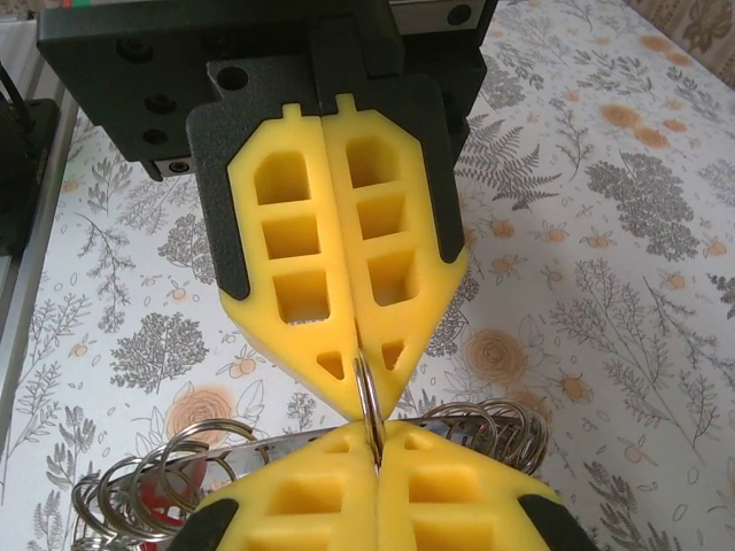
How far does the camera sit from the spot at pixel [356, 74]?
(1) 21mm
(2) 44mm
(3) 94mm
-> 3
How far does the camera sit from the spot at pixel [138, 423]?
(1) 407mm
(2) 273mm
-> 2
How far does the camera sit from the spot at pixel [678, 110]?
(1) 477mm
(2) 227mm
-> 1
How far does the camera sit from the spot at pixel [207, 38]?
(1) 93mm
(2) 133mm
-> 1
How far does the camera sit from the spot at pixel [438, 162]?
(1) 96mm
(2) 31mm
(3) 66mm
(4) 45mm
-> 1
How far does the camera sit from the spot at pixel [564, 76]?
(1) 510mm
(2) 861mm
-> 1
